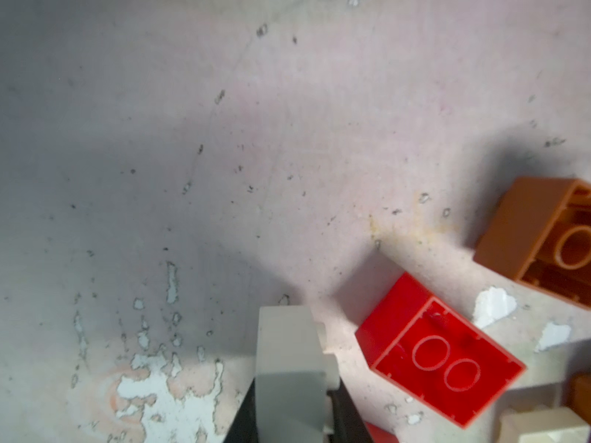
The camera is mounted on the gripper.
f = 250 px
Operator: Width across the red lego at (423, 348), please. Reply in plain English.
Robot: That'd be about 32 mm.
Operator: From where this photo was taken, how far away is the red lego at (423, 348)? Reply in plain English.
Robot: Its depth is about 93 mm.
